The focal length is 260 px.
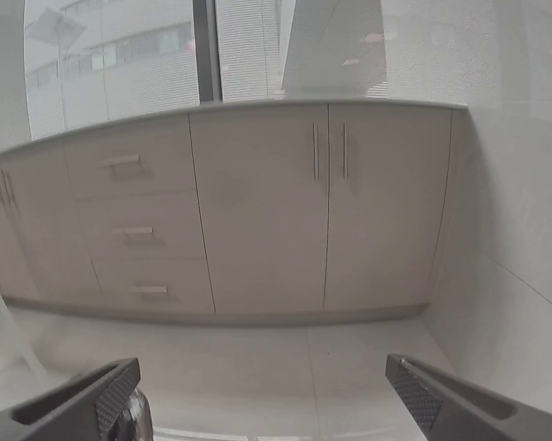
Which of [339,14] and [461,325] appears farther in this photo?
[339,14]

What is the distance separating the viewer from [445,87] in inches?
27.74

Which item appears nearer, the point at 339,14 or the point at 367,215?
the point at 367,215

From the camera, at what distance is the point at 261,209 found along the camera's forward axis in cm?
74.2

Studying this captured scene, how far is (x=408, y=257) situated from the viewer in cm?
79.8

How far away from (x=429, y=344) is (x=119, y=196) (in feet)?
3.826

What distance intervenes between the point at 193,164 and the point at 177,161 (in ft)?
0.158

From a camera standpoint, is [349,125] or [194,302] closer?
[349,125]

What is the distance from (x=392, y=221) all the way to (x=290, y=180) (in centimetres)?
33.3

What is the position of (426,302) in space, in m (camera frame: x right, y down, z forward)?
(0.561, 0.296, 0.866)

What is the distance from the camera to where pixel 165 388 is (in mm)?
663

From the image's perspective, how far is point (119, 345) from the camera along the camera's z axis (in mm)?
816

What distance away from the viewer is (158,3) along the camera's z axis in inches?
37.32

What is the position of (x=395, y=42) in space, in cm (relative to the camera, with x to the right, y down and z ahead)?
(51.8, -75.1, 93.5)

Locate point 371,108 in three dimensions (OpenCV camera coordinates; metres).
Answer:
(0.257, -0.299, 0.651)

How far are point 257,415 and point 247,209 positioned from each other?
577mm

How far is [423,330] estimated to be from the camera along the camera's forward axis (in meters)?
0.875

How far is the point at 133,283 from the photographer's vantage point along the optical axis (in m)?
0.826

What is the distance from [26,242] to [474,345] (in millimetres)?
1612

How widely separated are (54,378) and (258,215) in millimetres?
918

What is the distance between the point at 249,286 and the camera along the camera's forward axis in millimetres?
829
